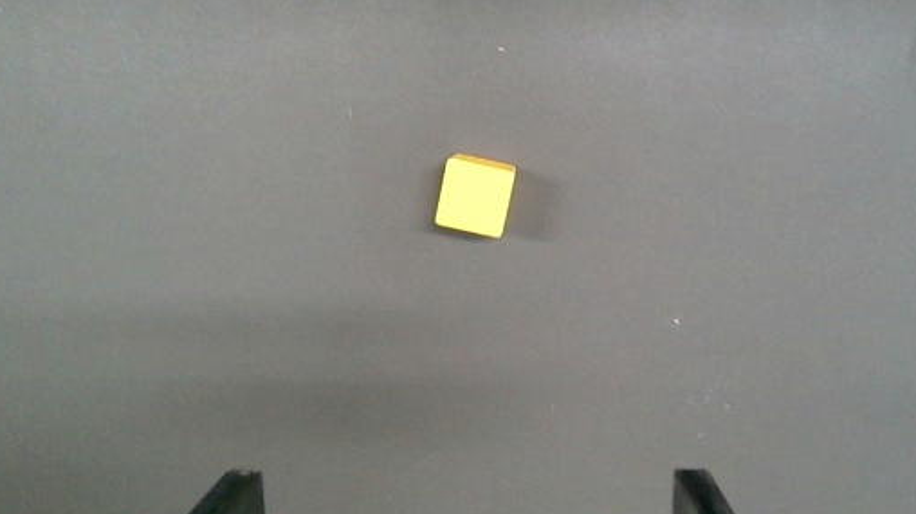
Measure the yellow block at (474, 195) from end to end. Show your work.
True span ≈ 5.2 cm
Edges: (468, 230), (482, 160)
Span in the image = √((482 − 468)² + (230 − 160)²) = 71 px
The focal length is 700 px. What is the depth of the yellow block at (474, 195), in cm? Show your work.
Depth = focal length × true span ÷ span in the image = 700 × 5.2 ÷ 71 = 51.3 cm
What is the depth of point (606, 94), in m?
0.536
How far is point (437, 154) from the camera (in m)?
0.550
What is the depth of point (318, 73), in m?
0.542
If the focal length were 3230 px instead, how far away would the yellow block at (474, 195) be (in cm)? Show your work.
Depth = focal length × true span ÷ span in the image = 3230 × 5.2 ÷ 71 = 236.6 cm
